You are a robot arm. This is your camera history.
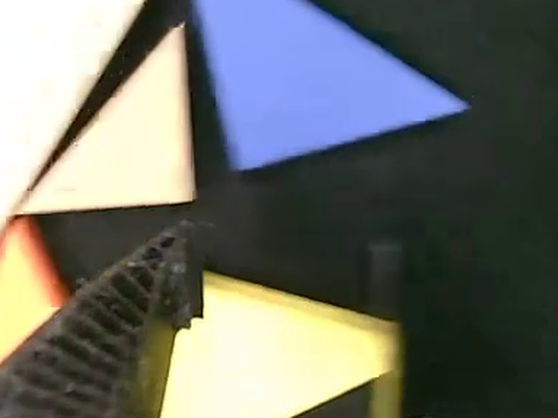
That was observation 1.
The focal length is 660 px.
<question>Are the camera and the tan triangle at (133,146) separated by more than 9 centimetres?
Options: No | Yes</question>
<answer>Yes</answer>
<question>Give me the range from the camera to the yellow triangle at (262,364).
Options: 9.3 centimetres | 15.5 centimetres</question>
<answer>15.5 centimetres</answer>
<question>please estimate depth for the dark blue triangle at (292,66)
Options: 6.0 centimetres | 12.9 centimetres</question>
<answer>12.9 centimetres</answer>
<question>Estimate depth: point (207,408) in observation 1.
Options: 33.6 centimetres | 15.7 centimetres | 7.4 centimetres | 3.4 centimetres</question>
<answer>15.7 centimetres</answer>
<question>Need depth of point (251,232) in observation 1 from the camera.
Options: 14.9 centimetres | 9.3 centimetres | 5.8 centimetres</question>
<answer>14.9 centimetres</answer>
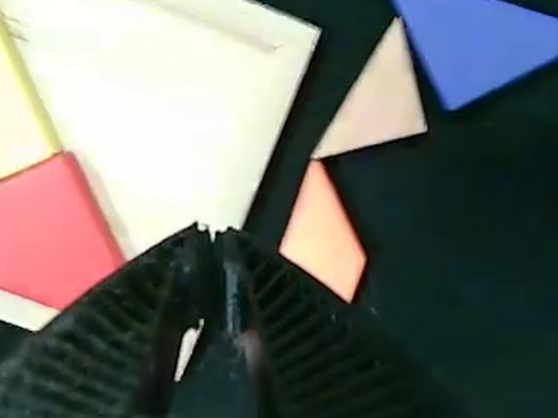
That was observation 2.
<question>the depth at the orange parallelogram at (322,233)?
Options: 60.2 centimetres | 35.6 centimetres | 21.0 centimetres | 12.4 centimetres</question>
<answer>21.0 centimetres</answer>
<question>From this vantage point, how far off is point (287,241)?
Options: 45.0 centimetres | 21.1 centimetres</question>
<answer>21.1 centimetres</answer>
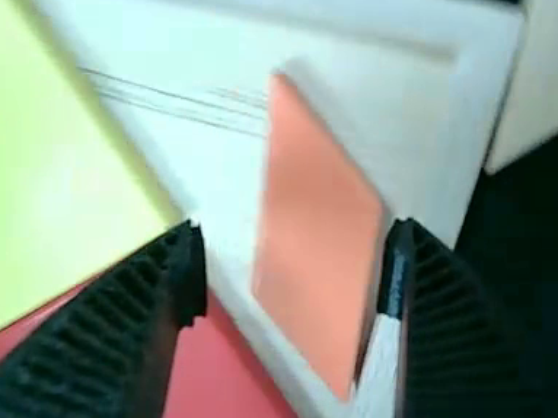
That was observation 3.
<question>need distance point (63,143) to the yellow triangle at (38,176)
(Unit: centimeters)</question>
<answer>1.1 centimetres</answer>
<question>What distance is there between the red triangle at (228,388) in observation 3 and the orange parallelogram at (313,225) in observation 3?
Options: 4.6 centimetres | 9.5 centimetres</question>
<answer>4.6 centimetres</answer>
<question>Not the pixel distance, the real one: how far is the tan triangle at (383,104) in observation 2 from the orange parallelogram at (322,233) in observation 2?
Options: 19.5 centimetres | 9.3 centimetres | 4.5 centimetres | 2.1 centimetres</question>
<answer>4.5 centimetres</answer>
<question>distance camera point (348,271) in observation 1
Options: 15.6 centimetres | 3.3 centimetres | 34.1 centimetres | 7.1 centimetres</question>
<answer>15.6 centimetres</answer>
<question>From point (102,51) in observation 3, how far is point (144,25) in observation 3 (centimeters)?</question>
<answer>1.1 centimetres</answer>
